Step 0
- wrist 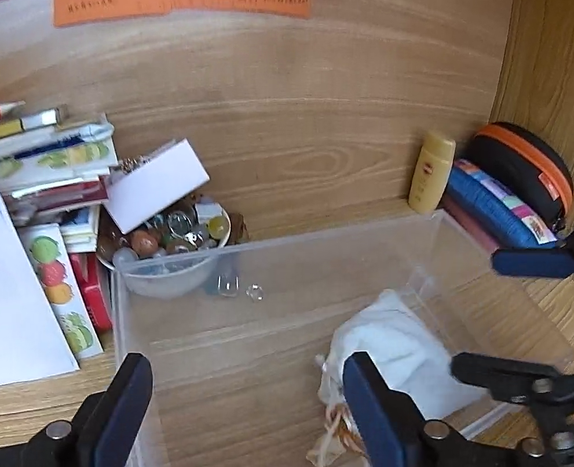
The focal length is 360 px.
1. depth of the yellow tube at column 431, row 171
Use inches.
16 inches
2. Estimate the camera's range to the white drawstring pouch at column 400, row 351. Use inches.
7 inches
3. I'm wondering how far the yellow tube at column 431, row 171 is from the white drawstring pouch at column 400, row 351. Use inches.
11 inches
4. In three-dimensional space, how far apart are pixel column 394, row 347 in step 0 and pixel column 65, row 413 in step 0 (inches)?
8 inches
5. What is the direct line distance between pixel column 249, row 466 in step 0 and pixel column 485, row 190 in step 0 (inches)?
15 inches
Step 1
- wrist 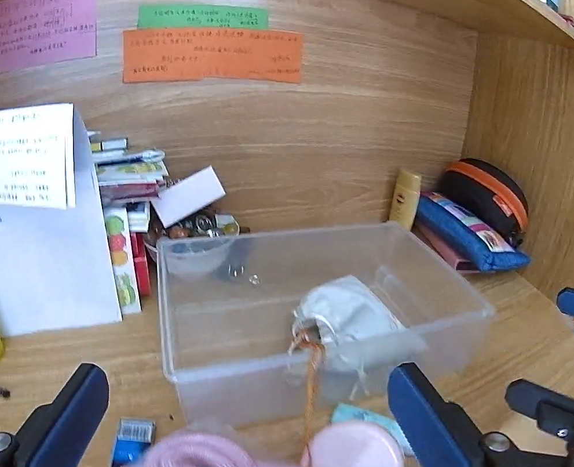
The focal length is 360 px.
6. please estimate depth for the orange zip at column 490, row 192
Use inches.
18 inches
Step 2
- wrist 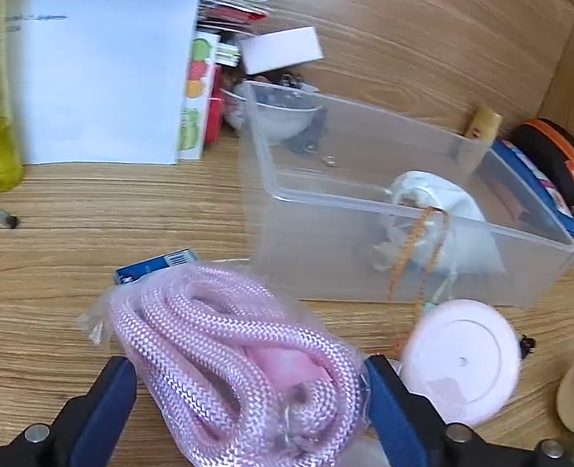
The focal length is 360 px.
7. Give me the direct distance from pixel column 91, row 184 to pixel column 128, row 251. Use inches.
3 inches
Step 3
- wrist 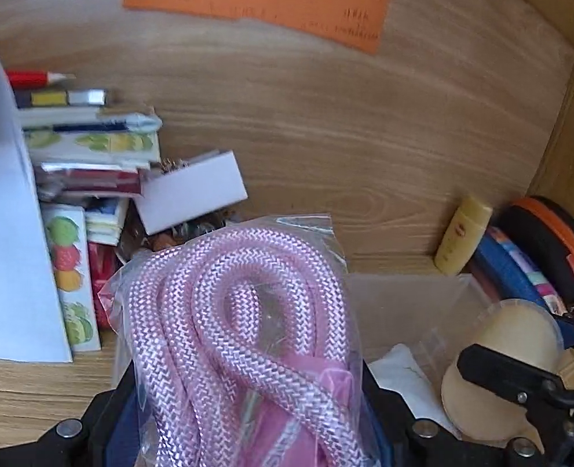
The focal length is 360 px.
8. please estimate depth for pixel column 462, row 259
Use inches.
15 inches
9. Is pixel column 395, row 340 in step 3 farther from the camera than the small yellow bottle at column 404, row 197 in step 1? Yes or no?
no
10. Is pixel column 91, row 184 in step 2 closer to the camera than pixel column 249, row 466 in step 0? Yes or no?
no
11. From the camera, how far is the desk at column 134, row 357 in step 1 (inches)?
11 inches
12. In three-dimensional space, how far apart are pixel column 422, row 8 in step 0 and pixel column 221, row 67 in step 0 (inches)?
9 inches
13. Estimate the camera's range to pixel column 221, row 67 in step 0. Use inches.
11 inches
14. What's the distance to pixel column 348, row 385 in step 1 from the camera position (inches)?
10 inches
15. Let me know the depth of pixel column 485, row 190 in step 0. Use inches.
14 inches
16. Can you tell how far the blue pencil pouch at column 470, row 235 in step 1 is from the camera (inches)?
17 inches
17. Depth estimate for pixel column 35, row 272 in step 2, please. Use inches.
6 inches
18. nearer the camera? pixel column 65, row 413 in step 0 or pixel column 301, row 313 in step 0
pixel column 65, row 413 in step 0
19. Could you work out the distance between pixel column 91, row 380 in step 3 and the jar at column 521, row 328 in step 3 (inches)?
10 inches
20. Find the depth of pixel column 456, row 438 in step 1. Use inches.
3 inches
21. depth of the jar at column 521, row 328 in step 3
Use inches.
6 inches
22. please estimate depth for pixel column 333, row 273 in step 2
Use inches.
7 inches
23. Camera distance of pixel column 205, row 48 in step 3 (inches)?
9 inches
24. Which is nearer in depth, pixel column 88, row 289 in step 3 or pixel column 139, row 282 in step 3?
pixel column 139, row 282 in step 3
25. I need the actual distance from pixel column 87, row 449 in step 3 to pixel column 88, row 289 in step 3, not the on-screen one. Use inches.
6 inches
